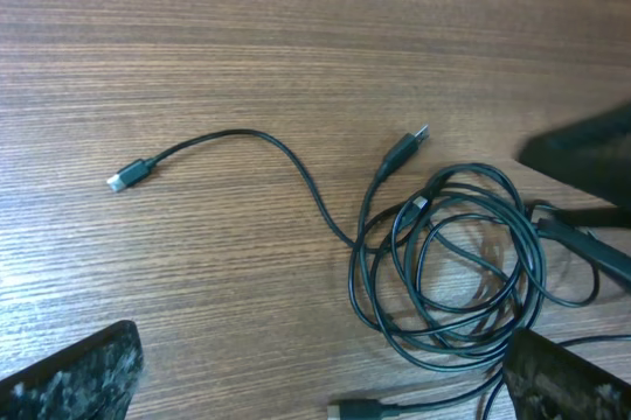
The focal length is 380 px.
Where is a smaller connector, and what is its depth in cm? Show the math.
Position in the image: (136, 170)
Opposite edges: (110, 187), (149, 164)
Apparent size = √((149 − 110)² + (187 − 164)²) = 45 px
Actual size ≈ 2.5 cm
Distance from the camera = focal length × actual size ÷ apparent size = 380 × 2.5 ÷ 45 = 21.1 cm
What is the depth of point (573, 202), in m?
0.296
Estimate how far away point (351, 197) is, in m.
0.251
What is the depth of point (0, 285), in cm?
19.1
